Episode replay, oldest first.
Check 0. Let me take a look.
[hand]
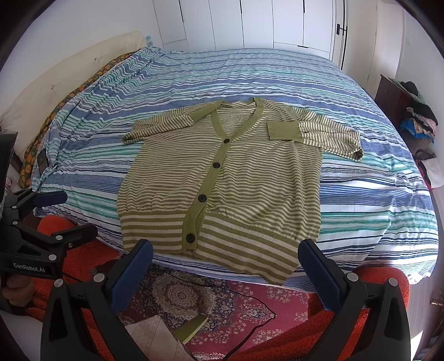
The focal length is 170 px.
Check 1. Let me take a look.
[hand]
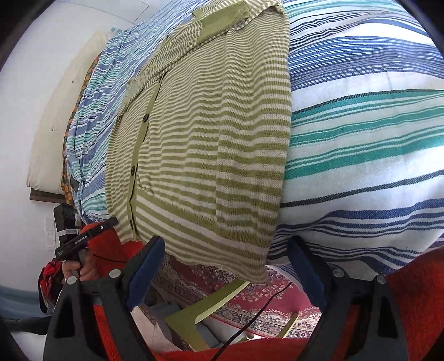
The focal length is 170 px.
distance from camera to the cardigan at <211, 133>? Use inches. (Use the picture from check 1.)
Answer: approximately 4.9 inches
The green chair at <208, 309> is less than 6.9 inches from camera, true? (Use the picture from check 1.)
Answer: no
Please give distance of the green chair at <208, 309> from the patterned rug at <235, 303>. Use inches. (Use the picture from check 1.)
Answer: approximately 13.7 inches
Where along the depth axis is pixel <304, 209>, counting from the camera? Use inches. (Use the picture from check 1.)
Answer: approximately 3.2 inches
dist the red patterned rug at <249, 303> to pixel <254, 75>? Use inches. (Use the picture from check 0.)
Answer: approximately 39.4 inches
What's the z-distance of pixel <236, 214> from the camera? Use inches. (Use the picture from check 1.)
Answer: approximately 3.9 inches
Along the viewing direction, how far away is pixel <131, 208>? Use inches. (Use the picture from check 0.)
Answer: approximately 12.2 inches
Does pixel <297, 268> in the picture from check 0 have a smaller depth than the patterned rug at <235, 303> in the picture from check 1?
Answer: yes
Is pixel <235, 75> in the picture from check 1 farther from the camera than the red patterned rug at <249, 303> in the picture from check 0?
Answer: no
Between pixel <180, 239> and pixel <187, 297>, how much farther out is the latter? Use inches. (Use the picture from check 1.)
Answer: approximately 24.8 inches
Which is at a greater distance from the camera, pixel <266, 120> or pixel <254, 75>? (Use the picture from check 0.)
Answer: pixel <254, 75>
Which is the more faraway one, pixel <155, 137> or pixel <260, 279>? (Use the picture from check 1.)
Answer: pixel <155, 137>
